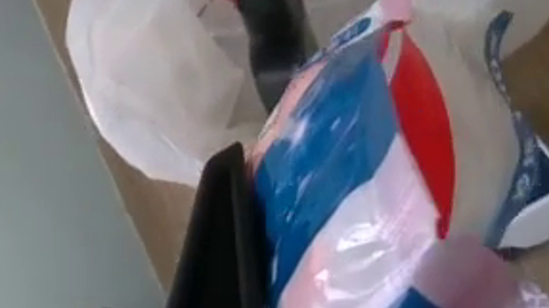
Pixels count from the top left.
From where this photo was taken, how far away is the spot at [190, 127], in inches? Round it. 19 inches.
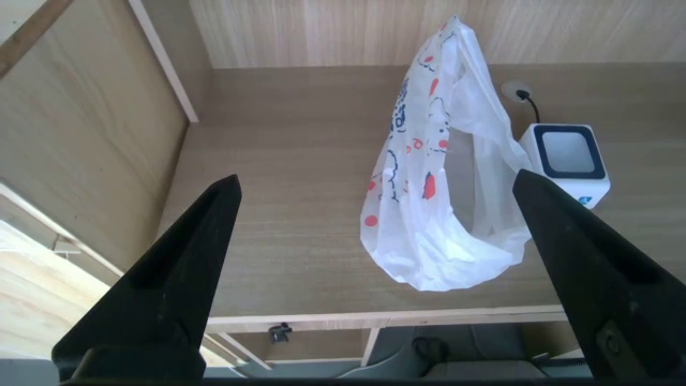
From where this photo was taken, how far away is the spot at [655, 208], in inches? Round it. 21 inches.
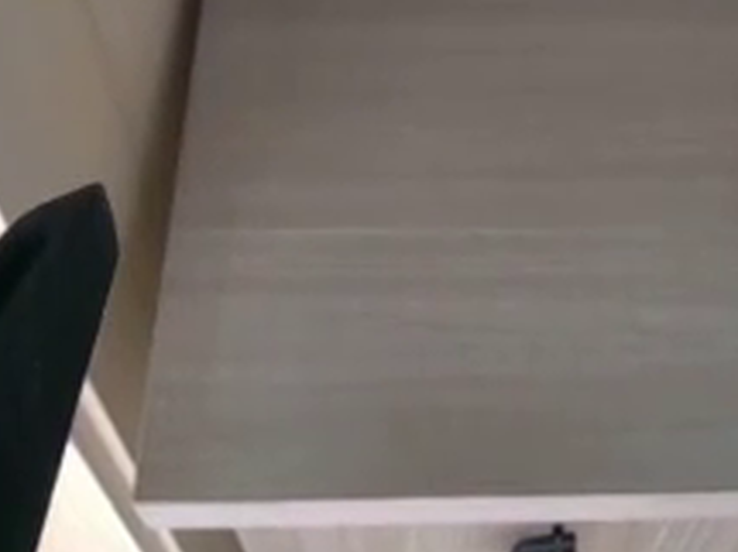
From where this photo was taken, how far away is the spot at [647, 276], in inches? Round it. 20 inches.
